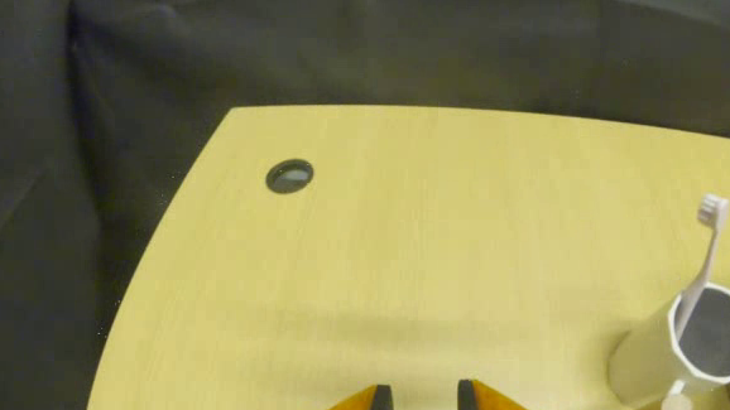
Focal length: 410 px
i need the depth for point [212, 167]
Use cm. 54.2 centimetres
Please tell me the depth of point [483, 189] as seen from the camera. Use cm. 46.0 centimetres
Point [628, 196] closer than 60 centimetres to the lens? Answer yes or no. yes
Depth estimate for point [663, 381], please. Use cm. 20.2 centimetres
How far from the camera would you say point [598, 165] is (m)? 0.470 metres
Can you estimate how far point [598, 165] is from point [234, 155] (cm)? 50.8 centimetres
